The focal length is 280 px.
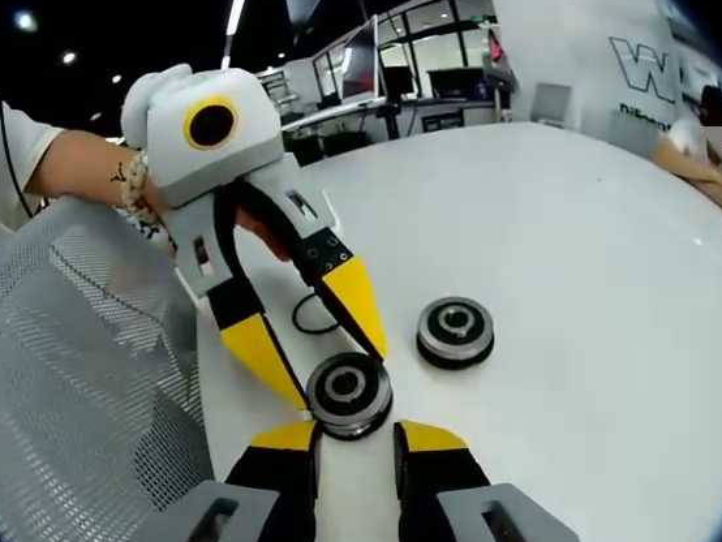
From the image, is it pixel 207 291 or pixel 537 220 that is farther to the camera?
pixel 537 220

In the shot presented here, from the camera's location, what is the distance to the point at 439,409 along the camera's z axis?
120 mm

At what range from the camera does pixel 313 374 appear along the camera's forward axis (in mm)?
130

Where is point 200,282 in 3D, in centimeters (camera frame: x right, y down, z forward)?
(-7.8, 0.5, 11.7)

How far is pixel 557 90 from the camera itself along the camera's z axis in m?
1.395

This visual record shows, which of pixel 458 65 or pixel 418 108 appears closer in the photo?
pixel 418 108

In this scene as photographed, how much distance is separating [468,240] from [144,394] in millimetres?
290

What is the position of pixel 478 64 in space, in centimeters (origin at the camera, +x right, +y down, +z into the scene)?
(148.8, -264.7, 253.2)

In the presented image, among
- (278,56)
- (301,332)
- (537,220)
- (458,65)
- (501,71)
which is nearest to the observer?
(301,332)

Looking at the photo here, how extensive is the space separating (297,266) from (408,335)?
0.078 m

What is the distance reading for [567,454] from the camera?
8.0cm

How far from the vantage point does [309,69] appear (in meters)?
4.277

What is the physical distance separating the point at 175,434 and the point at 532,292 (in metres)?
0.266

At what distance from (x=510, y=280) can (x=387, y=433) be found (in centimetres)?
13.8

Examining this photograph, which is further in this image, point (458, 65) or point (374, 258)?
point (458, 65)

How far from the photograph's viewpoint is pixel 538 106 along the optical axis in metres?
1.613

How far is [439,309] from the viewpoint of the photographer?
15.0 cm

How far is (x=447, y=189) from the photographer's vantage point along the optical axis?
1.097ft

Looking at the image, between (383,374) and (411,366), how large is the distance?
2.7 cm

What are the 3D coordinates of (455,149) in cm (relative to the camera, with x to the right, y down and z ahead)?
(19.6, -25.5, 51.1)

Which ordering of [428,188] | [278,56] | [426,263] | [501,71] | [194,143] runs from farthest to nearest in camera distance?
1. [278,56]
2. [501,71]
3. [428,188]
4. [426,263]
5. [194,143]

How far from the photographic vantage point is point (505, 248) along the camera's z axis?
0.703 ft

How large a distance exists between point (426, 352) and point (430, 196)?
0.771 feet
